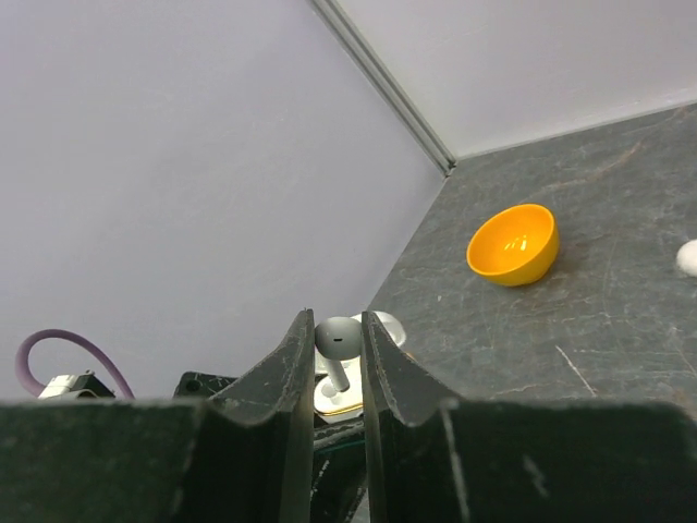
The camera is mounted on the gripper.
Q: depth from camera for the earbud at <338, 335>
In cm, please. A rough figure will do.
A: ~15 cm
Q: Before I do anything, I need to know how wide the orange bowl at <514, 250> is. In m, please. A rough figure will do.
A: ~0.11 m
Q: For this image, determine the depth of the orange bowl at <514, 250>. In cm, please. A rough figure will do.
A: ~54 cm
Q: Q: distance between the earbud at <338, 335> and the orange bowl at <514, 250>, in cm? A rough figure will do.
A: ~45 cm
